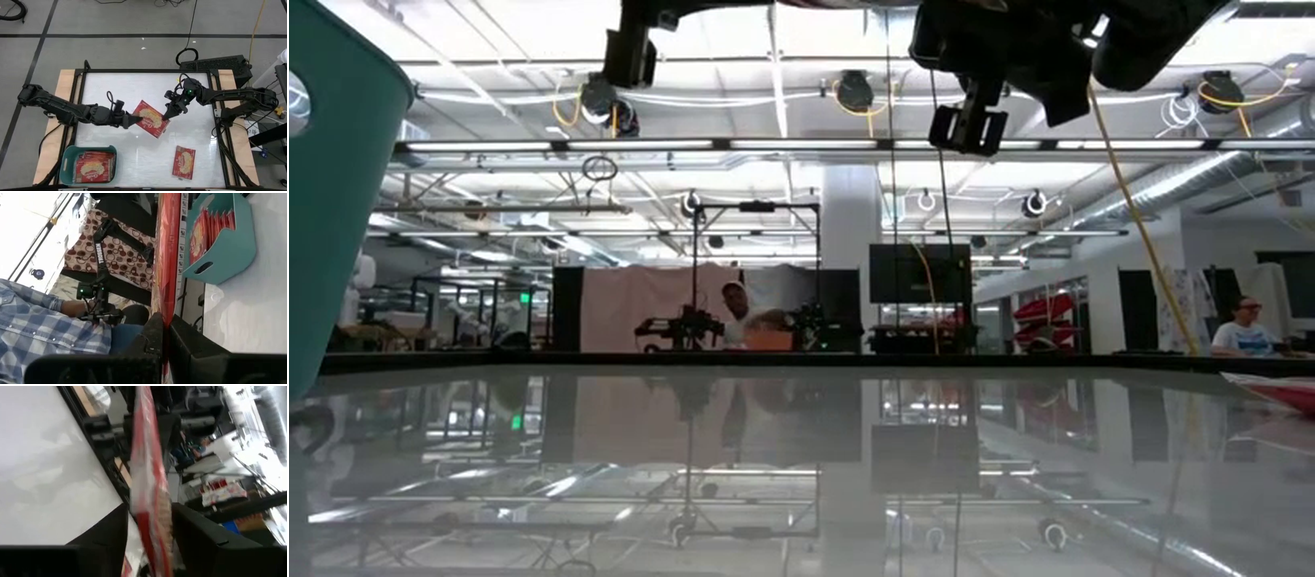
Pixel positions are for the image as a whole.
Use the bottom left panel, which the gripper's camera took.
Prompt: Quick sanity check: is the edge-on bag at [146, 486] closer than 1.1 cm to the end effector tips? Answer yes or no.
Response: No.

